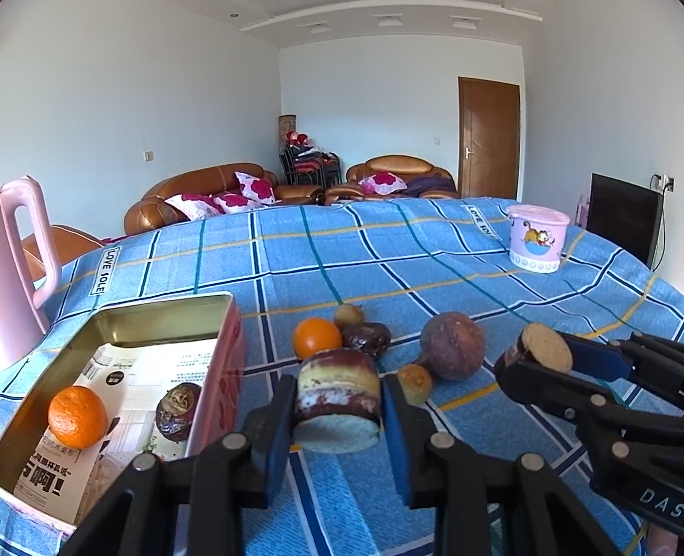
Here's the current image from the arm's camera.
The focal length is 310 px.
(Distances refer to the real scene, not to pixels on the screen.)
[request] For the log: distance between point [453, 103] and point [110, 217]?
[reply] The distance separating point [453, 103] and point [110, 217] is roughly 4.16 m.
[request] i need the depth for point [395, 48]
[reply] Point [395, 48] appears at a camera distance of 3.33 m.
[request] Distance of point [180, 210] from the lens?
[reply] The estimated depth of point [180, 210] from the camera is 2.09 m.
